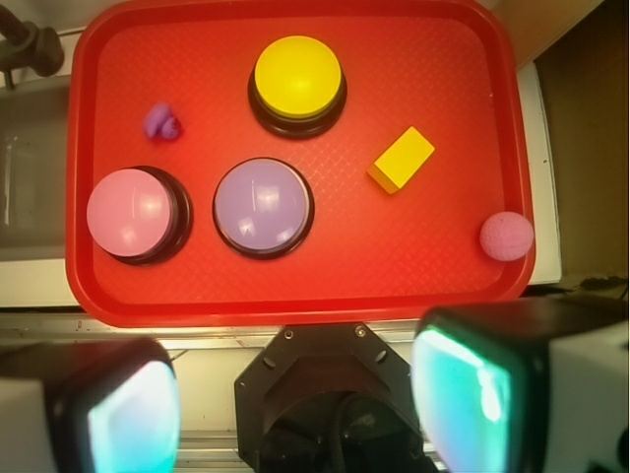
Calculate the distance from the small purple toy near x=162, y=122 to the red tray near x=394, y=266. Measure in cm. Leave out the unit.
23.1
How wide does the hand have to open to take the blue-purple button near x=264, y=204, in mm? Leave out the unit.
74
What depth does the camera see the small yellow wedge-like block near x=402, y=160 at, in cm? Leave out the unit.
26.4
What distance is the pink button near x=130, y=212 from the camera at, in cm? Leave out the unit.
23.9
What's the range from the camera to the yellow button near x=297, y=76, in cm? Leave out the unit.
25.1
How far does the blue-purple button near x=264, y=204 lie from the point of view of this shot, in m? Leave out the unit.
0.245
